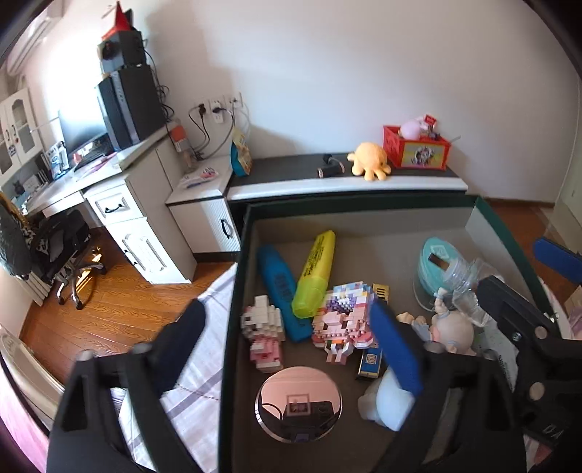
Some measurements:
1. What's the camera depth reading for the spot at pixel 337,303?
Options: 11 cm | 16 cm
16 cm
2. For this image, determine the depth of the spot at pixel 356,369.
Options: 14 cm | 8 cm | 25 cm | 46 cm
14 cm
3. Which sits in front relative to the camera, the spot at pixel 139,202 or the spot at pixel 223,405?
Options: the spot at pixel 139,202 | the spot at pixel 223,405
the spot at pixel 223,405
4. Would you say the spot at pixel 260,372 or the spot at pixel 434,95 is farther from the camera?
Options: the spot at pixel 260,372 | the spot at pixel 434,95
the spot at pixel 434,95
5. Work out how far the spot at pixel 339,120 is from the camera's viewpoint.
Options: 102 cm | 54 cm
102 cm
